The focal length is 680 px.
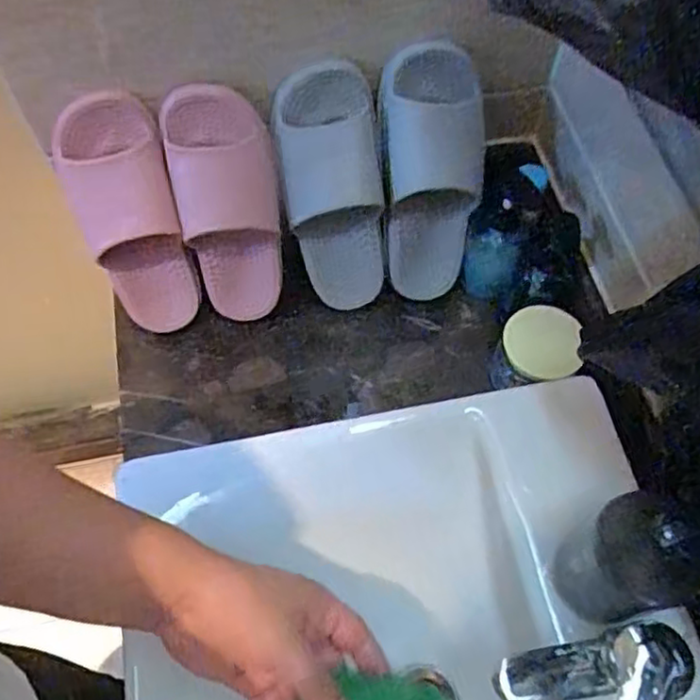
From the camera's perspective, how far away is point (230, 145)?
0.65 meters

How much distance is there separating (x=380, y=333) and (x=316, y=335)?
0.244ft

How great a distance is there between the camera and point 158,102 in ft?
2.19

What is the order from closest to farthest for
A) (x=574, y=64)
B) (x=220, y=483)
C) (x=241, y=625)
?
(x=241, y=625) < (x=220, y=483) < (x=574, y=64)

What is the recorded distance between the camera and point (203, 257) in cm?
70.5

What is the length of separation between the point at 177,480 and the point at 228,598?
8.41 inches

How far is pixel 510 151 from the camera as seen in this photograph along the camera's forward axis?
2.683ft

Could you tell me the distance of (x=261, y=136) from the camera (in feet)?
2.15

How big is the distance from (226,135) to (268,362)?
25.6 cm

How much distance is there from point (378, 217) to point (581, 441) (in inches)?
12.37

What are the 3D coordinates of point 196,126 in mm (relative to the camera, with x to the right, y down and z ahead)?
(-145, -212, 647)

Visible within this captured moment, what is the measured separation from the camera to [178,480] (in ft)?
1.92

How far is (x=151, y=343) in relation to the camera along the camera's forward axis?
0.77 metres

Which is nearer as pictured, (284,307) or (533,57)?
(533,57)

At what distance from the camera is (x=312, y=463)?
0.61 m

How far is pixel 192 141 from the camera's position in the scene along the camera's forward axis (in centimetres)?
65.1

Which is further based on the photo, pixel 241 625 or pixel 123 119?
pixel 123 119

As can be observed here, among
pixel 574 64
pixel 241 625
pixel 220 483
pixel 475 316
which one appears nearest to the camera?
pixel 241 625

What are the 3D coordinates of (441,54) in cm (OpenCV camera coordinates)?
(8.8, -28.5, 65.8)

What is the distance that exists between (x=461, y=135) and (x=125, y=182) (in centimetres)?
35.2

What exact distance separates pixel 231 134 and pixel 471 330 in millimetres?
336

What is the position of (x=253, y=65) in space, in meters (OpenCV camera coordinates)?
(-0.091, -0.268, 0.643)

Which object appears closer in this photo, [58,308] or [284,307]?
[58,308]
